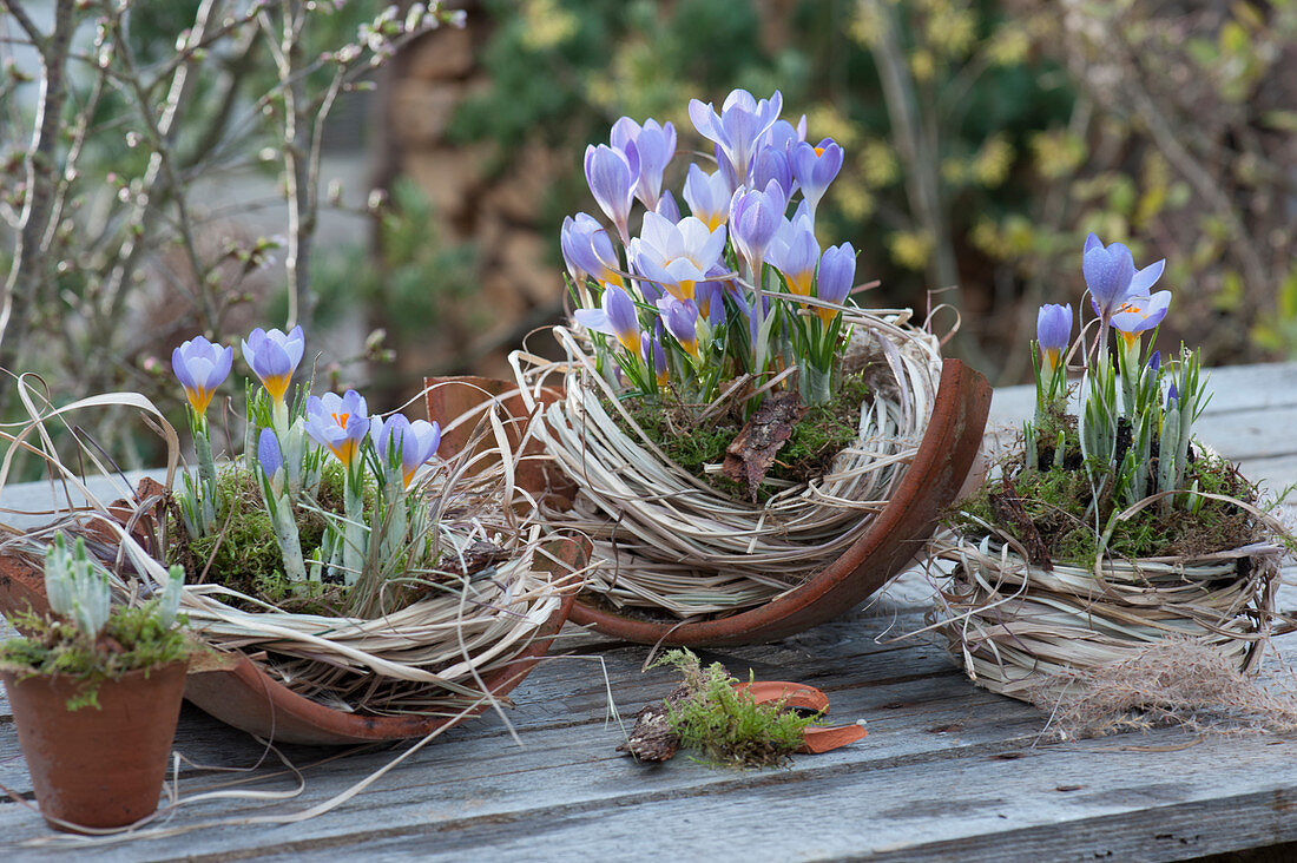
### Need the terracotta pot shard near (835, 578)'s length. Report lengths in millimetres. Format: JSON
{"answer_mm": 237}

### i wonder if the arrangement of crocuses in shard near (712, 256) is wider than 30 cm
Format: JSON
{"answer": false}

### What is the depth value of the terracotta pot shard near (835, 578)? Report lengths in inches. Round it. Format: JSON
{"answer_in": 33}

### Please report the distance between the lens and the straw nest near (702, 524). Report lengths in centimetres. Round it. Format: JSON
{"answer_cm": 87}

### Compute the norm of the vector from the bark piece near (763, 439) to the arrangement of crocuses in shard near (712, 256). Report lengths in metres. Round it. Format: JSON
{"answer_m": 0.09}

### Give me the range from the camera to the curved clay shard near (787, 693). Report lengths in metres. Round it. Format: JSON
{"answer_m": 0.81}

